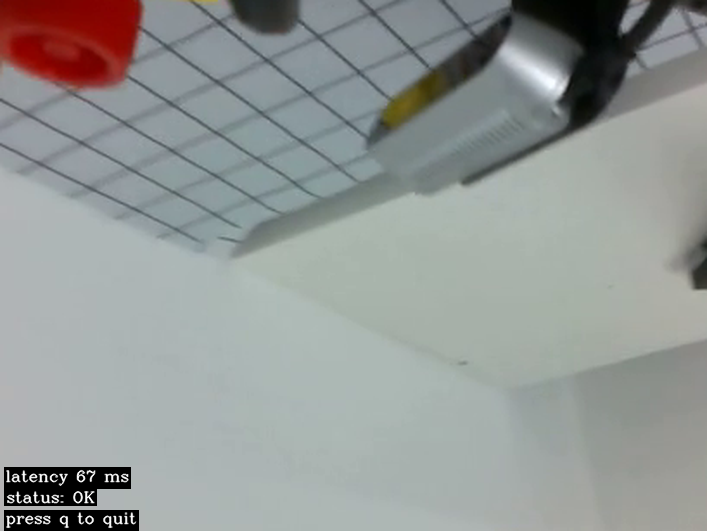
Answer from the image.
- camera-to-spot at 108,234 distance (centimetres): 80.7
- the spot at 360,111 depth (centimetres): 70.1
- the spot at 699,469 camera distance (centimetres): 144.5
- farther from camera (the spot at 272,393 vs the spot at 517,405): spot at 517,405
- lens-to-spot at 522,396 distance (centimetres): 141.6
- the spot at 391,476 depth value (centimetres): 106.2
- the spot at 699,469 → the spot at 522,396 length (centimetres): 27.4
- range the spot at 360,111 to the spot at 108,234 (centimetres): 23.2
